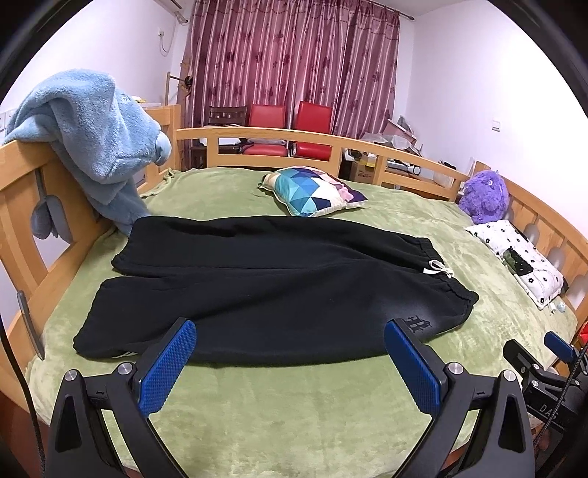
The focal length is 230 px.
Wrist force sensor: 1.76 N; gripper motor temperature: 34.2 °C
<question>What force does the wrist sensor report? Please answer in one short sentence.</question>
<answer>The wrist force sensor reports 1.76 N.</answer>
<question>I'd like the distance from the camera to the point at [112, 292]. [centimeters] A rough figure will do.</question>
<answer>36</answer>
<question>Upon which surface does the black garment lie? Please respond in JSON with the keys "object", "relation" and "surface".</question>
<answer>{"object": "black garment", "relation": "on", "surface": "green bed cover"}</answer>
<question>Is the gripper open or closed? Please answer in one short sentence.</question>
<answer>The gripper is open.</answer>
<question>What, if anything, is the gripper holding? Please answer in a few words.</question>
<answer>Nothing.</answer>
